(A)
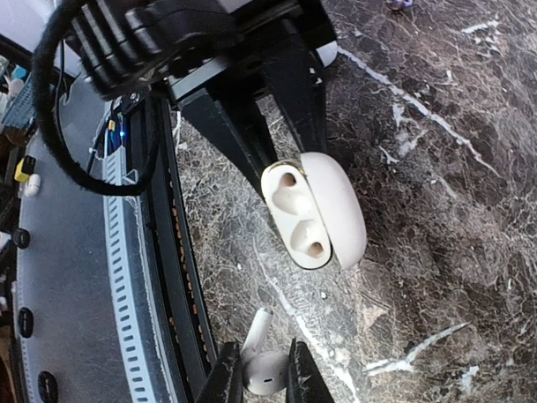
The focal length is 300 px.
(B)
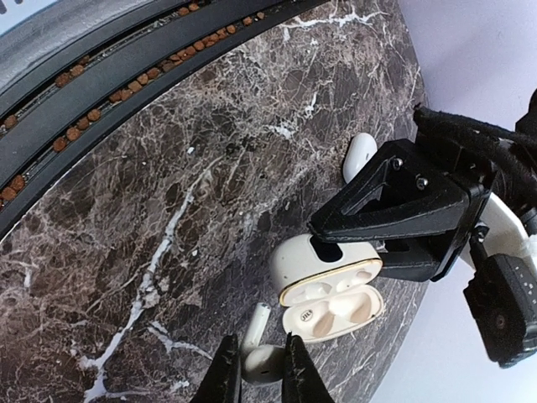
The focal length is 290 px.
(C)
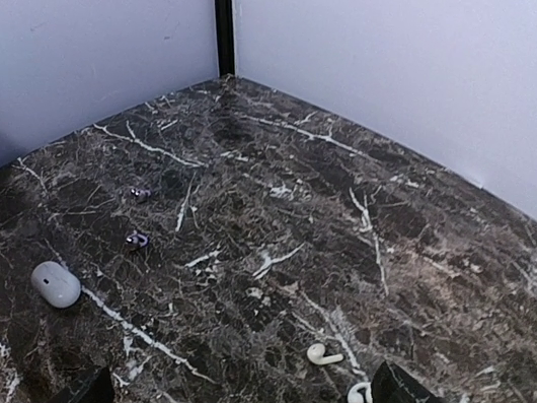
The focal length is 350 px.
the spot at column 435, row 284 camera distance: 337 mm.
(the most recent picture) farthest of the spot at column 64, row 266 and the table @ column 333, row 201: The table @ column 333, row 201.
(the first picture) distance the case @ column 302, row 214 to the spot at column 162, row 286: 191 mm.
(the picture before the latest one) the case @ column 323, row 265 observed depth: 122 mm.
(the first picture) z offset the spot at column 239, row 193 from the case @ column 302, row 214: 116 mm.
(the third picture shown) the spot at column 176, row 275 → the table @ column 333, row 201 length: 213 mm.
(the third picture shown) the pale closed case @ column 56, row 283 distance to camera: 293 mm.
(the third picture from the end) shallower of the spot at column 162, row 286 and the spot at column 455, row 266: The spot at column 455, row 266.
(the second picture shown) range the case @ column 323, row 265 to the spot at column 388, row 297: 413 mm.
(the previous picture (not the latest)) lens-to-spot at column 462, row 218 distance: 127 mm.
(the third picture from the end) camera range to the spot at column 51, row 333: 344 mm.
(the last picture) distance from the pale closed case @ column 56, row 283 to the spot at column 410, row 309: 353 mm.
